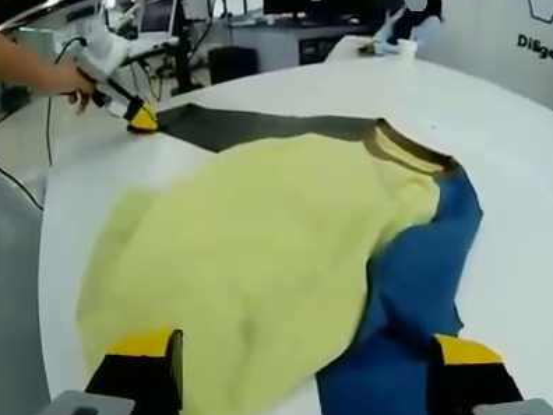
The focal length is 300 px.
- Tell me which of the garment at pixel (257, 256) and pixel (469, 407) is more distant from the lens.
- The garment at pixel (257, 256).
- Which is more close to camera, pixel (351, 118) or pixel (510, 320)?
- Pixel (510, 320).
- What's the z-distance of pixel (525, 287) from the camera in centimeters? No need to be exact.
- ~19 cm.
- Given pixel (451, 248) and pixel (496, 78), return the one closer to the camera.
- Pixel (451, 248).
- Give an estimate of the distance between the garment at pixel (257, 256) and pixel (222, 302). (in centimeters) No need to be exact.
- ~5 cm.
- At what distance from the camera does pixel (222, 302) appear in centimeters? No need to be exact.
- ~21 cm.
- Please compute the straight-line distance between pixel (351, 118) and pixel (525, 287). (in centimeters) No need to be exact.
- ~34 cm.
